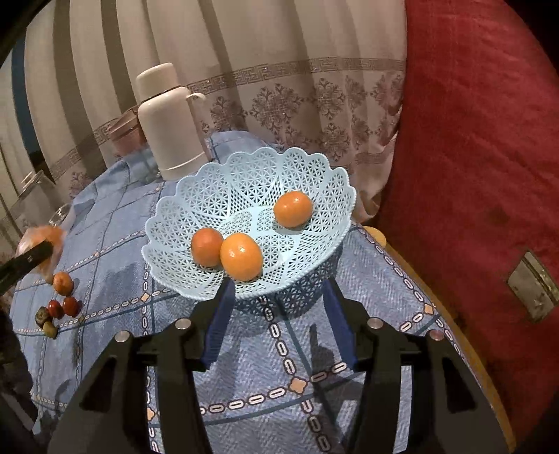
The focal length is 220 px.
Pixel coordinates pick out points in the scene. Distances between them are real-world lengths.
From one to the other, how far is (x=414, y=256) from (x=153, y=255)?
1.071m

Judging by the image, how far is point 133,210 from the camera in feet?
1.123

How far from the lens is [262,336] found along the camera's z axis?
156 millimetres

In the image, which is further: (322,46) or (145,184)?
(322,46)

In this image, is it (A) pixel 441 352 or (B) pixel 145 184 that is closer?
(A) pixel 441 352

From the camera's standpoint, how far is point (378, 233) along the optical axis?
3.241ft

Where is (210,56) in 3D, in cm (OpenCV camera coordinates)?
(-19.8, -51.0, 45.9)

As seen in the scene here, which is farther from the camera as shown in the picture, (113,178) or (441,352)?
(113,178)

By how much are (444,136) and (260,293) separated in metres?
0.887

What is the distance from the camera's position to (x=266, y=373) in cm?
13.2

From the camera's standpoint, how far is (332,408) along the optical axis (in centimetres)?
10.1

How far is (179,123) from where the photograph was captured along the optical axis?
1.145 feet

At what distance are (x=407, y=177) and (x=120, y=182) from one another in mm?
1095

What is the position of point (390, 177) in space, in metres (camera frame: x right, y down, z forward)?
(0.556, -0.252, 0.930)

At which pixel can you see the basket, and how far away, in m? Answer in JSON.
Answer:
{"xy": [245, 185], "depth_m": 0.289}

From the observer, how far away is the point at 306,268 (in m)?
0.134

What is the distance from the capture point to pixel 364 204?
0.966m

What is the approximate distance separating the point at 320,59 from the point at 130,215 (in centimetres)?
67.5
